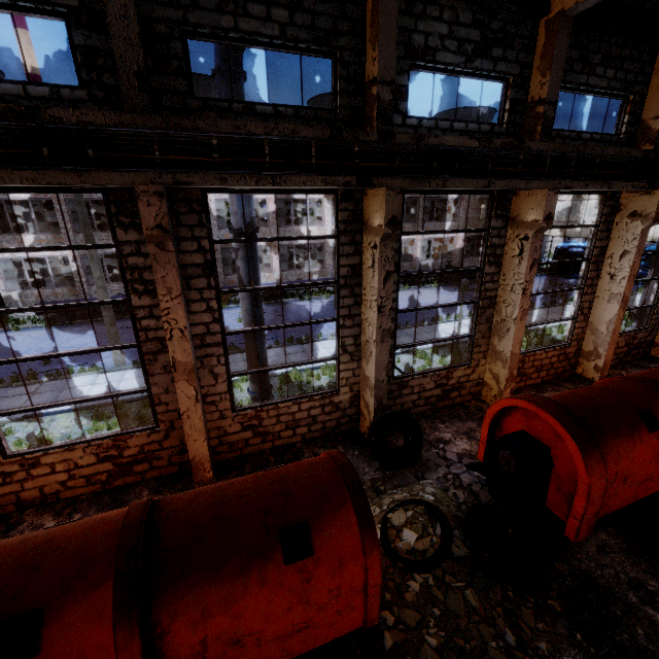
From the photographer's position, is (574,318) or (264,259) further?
(264,259)

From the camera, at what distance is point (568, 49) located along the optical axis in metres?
8.24

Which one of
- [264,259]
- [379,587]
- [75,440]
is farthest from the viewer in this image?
[264,259]

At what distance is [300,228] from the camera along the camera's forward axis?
2658cm

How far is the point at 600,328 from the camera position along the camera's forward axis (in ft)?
37.8

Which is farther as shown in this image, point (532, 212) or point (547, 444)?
point (532, 212)

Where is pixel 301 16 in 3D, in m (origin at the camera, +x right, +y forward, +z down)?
(-0.53, 6.13, -5.82)

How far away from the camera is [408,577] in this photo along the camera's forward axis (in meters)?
5.48

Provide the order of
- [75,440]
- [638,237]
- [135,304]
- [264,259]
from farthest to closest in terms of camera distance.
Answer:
[264,259], [638,237], [75,440], [135,304]

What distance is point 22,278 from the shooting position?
920 inches

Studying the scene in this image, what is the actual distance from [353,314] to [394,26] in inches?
230

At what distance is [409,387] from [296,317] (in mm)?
12797

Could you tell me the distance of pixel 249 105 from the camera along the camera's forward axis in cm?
629

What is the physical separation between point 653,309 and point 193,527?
17.4 metres

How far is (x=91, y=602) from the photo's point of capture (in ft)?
12.1

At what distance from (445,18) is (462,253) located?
28028 millimetres

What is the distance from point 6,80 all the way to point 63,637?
25.2 feet

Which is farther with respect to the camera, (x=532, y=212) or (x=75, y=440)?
(x=532, y=212)

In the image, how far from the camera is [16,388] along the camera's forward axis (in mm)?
13164

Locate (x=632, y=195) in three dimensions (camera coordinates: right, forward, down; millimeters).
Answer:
(9361, 10172, -4148)

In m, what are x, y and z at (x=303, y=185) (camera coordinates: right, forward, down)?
(-0.49, 6.13, -2.67)

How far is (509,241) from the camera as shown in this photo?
9320 millimetres

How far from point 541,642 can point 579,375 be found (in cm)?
1019
